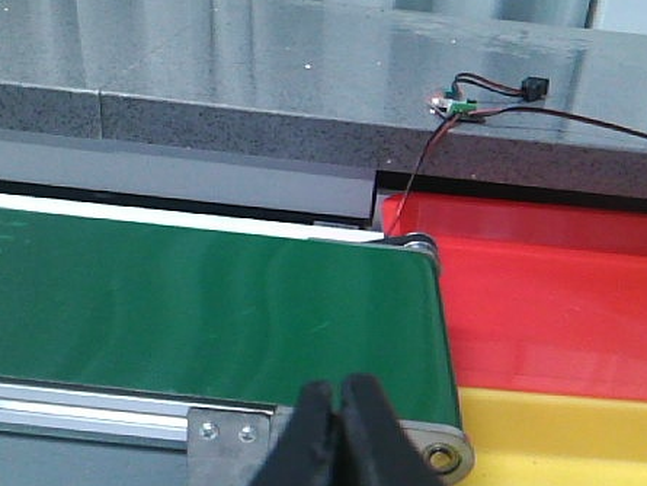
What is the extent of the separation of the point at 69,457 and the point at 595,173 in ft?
1.397

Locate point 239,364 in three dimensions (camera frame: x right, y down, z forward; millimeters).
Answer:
(-36, 52, 309)

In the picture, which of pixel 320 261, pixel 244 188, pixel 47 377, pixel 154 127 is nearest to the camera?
pixel 47 377

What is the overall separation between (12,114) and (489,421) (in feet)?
1.391

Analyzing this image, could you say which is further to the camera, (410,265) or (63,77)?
(63,77)

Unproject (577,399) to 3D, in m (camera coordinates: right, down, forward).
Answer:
(0.131, 0.080, 0.369)

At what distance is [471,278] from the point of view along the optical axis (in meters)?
0.541

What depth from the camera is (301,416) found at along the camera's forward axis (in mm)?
98

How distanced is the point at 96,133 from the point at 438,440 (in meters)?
0.395

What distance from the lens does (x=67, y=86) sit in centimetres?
55.9

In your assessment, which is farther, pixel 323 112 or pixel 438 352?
pixel 323 112

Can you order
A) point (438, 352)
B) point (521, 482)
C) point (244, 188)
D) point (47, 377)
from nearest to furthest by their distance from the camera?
point (47, 377) → point (438, 352) → point (521, 482) → point (244, 188)

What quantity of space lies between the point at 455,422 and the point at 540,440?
0.105 metres

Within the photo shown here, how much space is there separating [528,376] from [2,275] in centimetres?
30.1

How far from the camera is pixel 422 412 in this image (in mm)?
292

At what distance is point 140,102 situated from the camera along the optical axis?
554 millimetres

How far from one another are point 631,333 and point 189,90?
0.381 meters

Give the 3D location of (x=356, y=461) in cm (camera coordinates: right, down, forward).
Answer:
(0.4, 2.7, 8.7)

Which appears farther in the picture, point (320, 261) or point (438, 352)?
point (320, 261)

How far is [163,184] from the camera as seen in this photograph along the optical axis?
23.69 inches

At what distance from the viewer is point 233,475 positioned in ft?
0.975

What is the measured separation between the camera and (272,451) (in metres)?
0.089

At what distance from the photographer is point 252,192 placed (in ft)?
1.980
